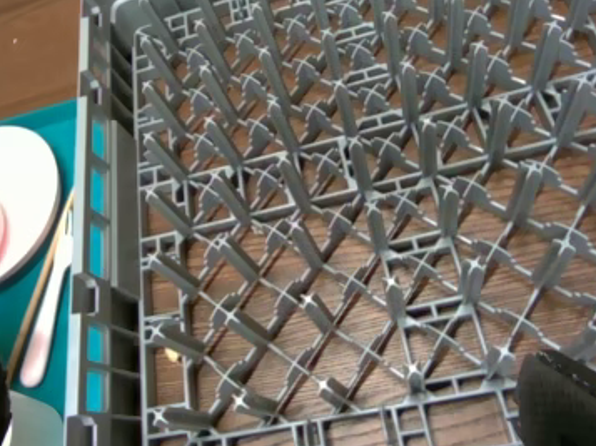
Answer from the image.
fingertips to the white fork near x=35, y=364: 0.437 m
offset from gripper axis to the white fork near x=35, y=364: left 0.197 m; down 0.269 m
